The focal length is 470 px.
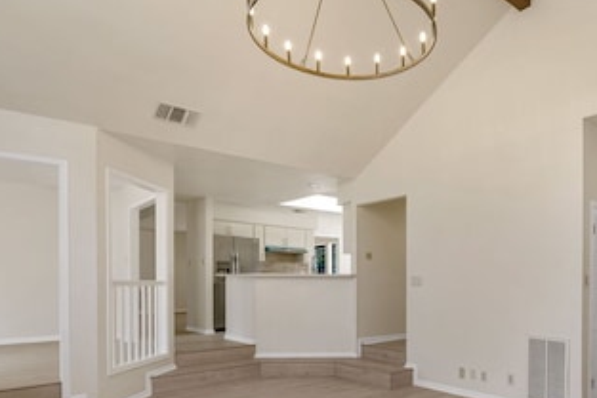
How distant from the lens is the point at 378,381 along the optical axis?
215 inches

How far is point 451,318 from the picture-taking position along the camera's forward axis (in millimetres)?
5144

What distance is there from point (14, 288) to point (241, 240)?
3.44 m

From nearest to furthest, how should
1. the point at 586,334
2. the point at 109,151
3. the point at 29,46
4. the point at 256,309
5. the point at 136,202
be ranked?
the point at 586,334
the point at 29,46
the point at 109,151
the point at 256,309
the point at 136,202

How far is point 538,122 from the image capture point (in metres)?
4.46

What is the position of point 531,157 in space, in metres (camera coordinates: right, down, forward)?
(2.35, -0.44, 4.50)

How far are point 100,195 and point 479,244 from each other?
3.83 m

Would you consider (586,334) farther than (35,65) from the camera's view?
No

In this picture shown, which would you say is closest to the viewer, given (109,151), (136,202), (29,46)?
(29,46)

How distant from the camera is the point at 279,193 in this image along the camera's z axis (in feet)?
27.0

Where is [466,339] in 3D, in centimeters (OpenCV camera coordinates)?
(190, 159, 492)

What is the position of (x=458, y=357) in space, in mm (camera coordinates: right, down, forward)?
(1836, 1812, 4982)

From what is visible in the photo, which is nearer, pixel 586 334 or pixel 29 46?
pixel 586 334

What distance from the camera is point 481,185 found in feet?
16.4

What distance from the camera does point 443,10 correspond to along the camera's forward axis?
4.60m

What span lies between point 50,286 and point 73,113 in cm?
426

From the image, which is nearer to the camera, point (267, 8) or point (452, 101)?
point (267, 8)

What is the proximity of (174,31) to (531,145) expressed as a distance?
333cm

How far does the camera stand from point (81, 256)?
5.06 m

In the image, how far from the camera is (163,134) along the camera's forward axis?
18.1 ft

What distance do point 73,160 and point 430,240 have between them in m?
3.68

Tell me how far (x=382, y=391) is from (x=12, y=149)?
13.9ft

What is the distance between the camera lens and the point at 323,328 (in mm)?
6626
